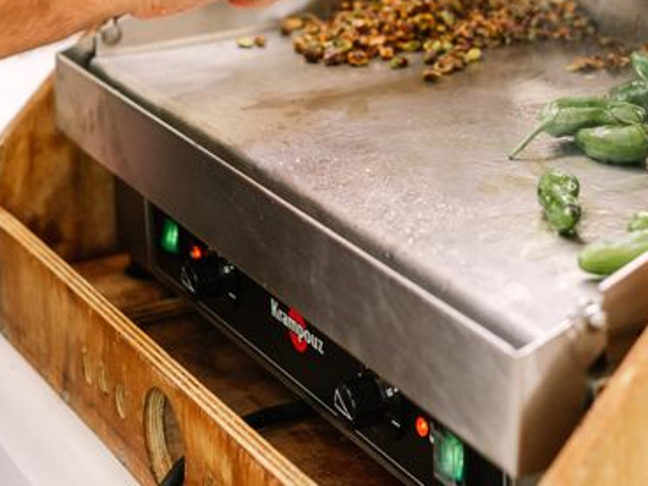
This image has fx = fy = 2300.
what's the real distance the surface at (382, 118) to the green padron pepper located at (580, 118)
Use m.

0.18

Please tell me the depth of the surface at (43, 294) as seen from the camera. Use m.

1.92

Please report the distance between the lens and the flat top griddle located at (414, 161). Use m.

1.75

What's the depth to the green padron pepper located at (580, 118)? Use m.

1.77

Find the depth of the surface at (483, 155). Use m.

1.75

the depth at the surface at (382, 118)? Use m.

1.86

